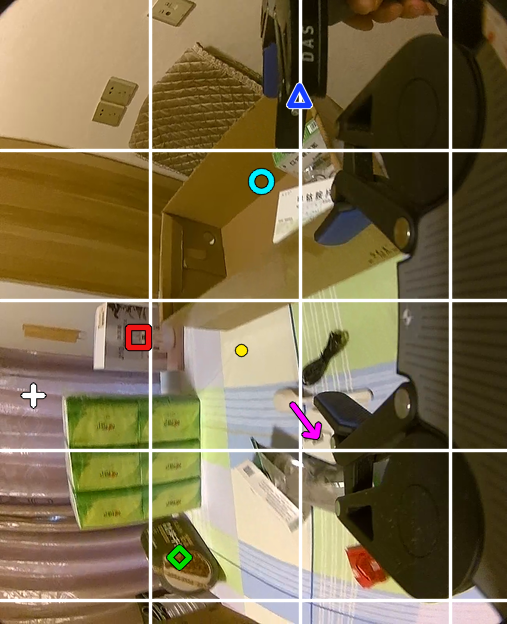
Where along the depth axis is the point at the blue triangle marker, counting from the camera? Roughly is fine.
12 cm or so.
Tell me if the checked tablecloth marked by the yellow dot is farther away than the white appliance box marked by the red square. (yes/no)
no
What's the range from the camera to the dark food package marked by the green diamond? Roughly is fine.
The dark food package marked by the green diamond sits about 44 cm away.
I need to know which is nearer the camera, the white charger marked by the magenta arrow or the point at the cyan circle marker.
The white charger marked by the magenta arrow is in front.
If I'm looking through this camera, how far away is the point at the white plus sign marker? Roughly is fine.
The point at the white plus sign marker sits about 107 cm away.
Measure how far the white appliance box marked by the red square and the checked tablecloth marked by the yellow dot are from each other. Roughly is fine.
Approximately 23 cm.
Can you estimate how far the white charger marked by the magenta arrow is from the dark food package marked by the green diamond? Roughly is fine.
~44 cm
